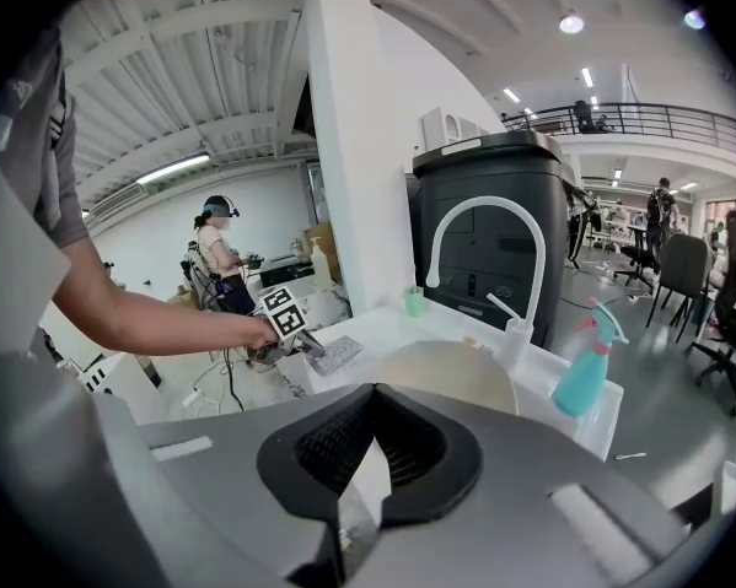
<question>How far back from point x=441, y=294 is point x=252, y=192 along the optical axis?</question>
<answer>Approximately 2.25 metres.</answer>
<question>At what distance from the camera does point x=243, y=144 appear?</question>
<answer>Approximately 2.28 metres.</answer>
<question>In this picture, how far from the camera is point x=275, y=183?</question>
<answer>Approximately 3.11 metres.</answer>
